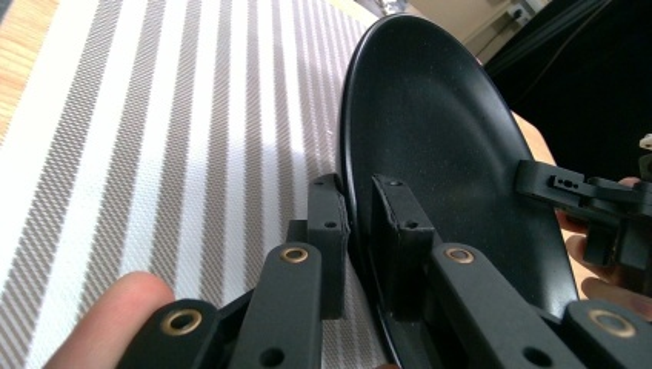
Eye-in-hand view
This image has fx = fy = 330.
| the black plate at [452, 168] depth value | 20 centimetres |
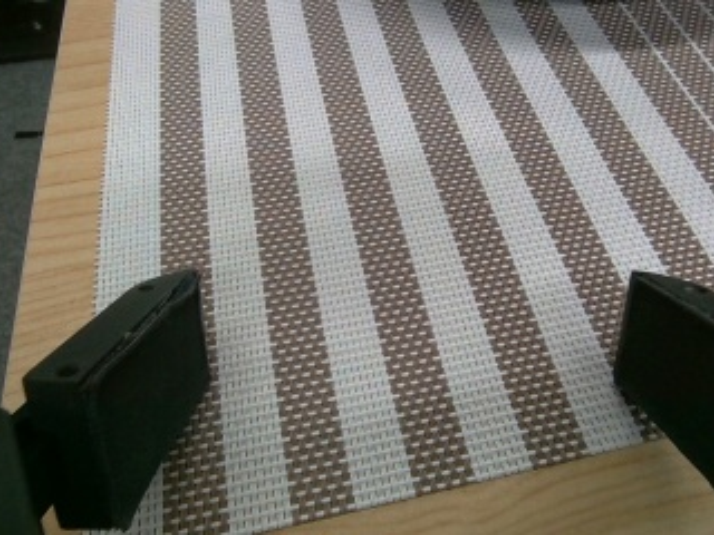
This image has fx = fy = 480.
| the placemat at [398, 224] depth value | 12 centimetres |
